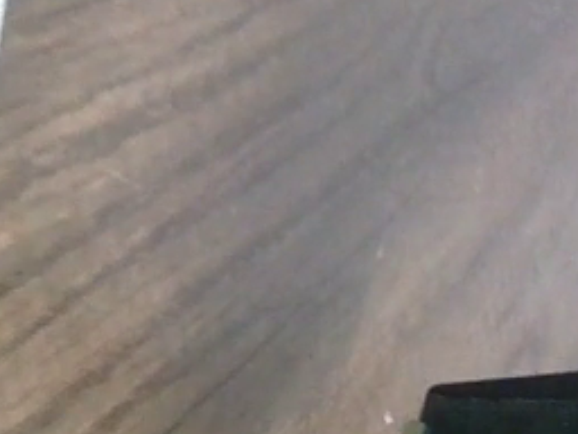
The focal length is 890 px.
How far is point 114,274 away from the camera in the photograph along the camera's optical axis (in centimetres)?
15.7

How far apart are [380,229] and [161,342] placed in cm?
9.4

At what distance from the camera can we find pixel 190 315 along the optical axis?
177 mm

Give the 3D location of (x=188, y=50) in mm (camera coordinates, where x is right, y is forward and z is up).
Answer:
(-20, 171, 32)

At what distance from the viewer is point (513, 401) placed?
0.548ft

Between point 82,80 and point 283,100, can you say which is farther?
point 283,100

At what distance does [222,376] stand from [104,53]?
2.90 inches

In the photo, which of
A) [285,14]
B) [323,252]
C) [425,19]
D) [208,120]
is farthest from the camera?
[425,19]

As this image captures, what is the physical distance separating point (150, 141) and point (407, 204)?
0.115 metres

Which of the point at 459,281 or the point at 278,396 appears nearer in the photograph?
the point at 278,396

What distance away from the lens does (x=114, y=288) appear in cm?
15.7

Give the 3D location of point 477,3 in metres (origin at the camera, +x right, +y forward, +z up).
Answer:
(0.062, 0.297, 0.071)

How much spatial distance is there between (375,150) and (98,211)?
0.106 meters

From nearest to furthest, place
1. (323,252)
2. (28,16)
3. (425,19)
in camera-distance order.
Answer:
(28,16) < (323,252) < (425,19)

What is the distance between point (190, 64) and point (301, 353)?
7.9 centimetres

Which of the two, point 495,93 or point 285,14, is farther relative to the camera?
point 495,93

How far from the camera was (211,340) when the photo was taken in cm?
18.3

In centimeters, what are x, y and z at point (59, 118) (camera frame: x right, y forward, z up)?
(-3.8, 14.3, 1.6)

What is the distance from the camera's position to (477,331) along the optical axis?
0.315 m

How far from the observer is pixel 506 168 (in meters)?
0.332

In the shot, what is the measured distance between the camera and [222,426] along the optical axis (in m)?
0.188

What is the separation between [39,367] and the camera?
14.3 centimetres

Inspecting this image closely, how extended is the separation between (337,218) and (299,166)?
0.023 meters
